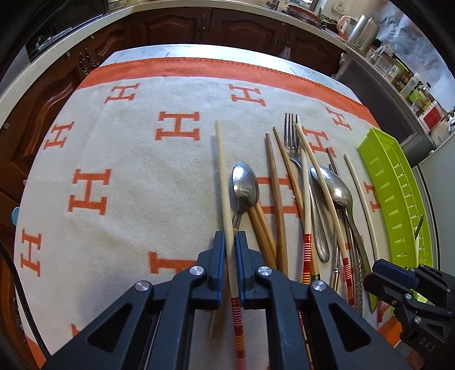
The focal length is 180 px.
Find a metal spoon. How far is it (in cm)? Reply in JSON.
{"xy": [245, 185], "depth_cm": 14.1}
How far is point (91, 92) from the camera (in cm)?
17.6
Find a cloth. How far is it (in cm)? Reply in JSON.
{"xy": [121, 204], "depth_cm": 12.7}
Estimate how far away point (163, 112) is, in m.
0.17
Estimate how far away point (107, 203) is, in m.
0.12
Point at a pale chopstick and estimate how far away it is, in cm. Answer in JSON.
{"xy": [348, 278], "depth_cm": 12.5}
